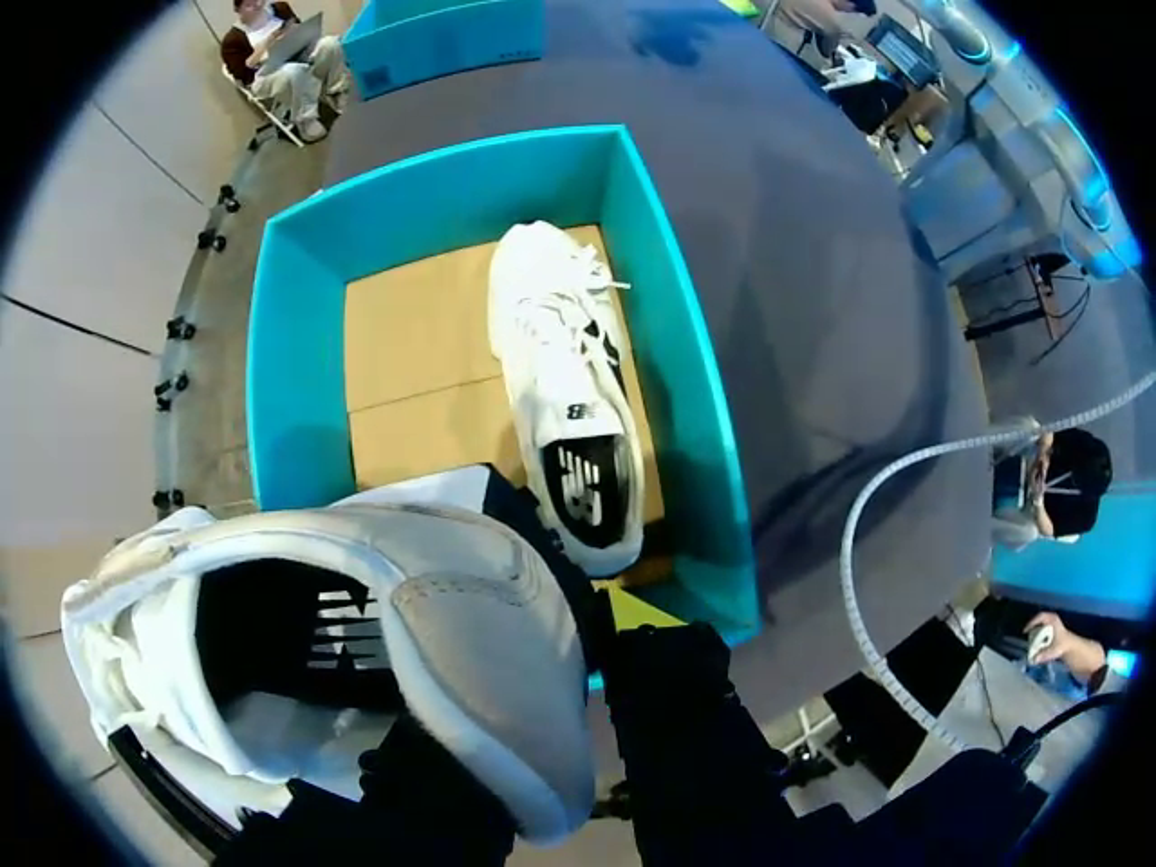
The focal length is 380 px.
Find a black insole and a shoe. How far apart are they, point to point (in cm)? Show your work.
Black insole: at (587, 492), depth ≈ 28.6 cm
Shoe: at (555, 333), depth ≈ 24.8 cm
Offset across the image ≈ 11.2 cm
Depth offset = 28.6 − 24.8 = 3.8 cm
Distance = √(offset across the image² + depth offset²) = √(11.2² + 3.8²) = 11.8 cm
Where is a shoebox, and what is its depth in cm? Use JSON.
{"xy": [374, 387], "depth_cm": 32.5}
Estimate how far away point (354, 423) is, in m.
0.322
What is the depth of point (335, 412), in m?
0.302
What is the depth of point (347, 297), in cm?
33.1
